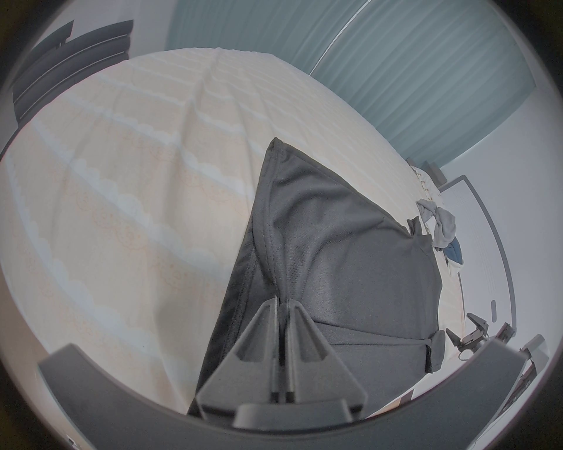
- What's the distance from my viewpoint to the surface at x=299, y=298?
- Its depth is about 11.8 cm.
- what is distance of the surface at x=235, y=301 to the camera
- 9.9 cm or so.
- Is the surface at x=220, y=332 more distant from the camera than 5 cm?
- Yes
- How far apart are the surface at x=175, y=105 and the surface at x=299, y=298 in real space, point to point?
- It comes to 27.4 cm.
